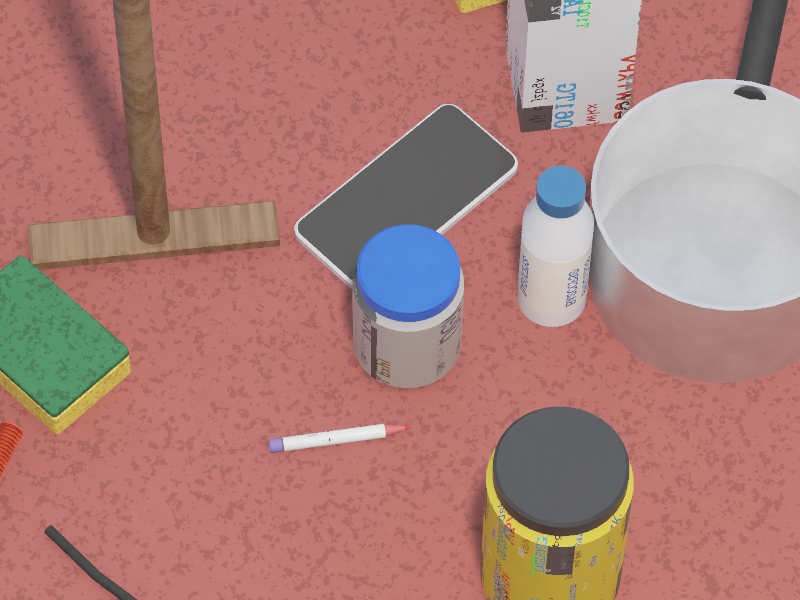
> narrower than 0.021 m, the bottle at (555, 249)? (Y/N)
N
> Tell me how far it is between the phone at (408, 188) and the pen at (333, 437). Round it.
approximately 0.2 m
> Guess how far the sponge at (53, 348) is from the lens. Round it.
approximately 2.2 m
